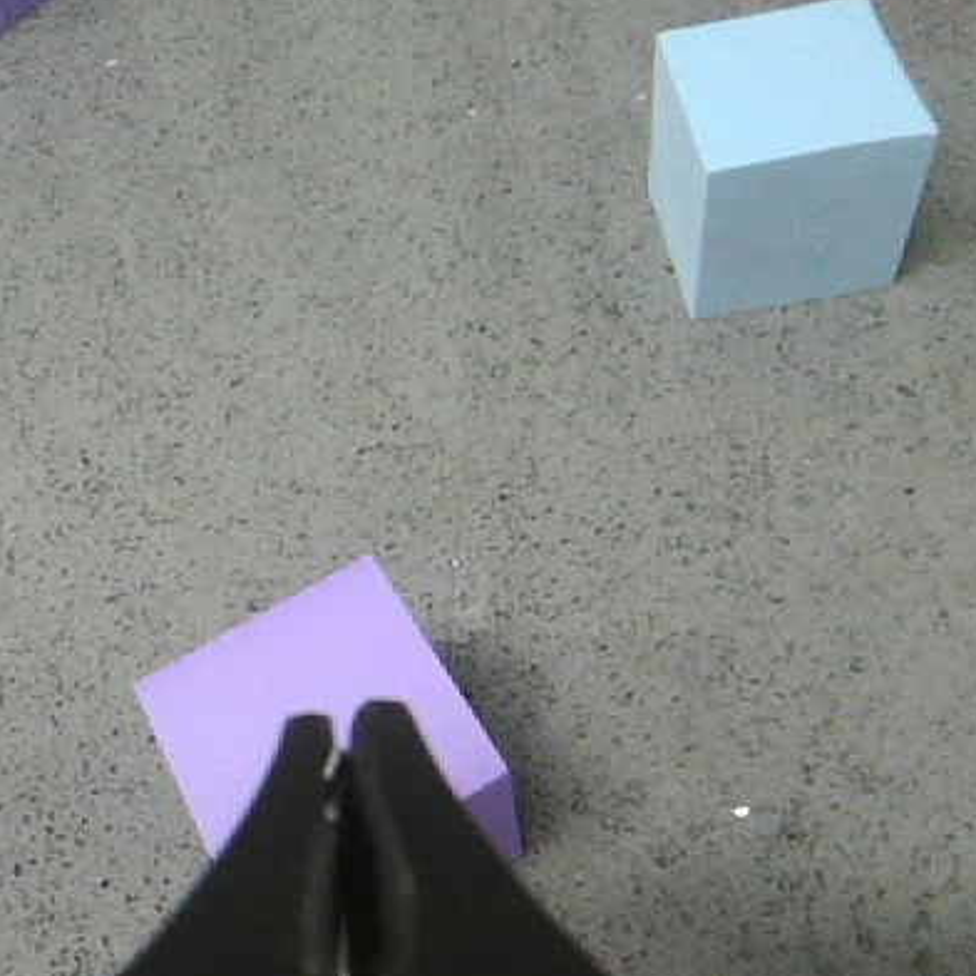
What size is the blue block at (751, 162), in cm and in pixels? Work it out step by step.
True size ≈ 8.7 cm
Edges: (648, 181), (937, 129)
Size in pixels = √((937 - 648)² + (181 - 129)²) = 294 px
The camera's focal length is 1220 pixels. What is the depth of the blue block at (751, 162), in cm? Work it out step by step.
Depth = focal length · true size / size in pixels = 1220 · 8.7 / 294 = 36.1 cm
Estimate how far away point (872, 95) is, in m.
0.333
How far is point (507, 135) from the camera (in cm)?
43.0
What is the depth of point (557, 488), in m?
0.349
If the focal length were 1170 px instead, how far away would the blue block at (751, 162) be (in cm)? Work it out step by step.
Depth = focal length · true size / size in pixels = 1170 · 8.7 / 294 = 34.6 cm
